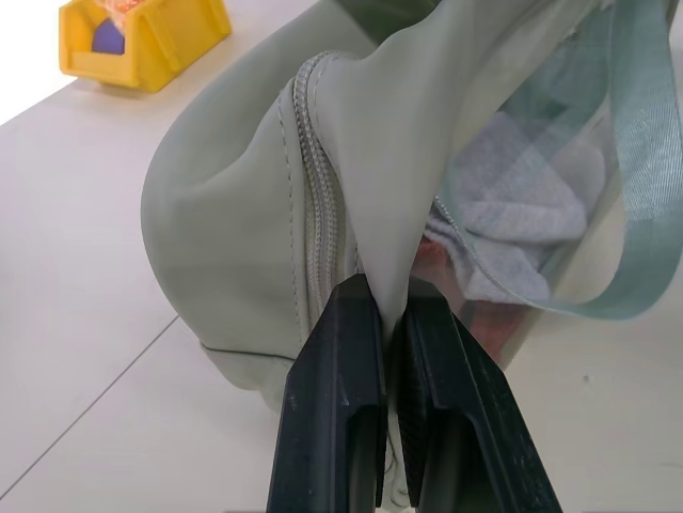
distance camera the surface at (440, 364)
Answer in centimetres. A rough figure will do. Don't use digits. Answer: six centimetres
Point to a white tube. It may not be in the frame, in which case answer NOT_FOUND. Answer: NOT_FOUND
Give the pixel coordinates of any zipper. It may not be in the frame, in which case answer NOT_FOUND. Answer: (317, 203)
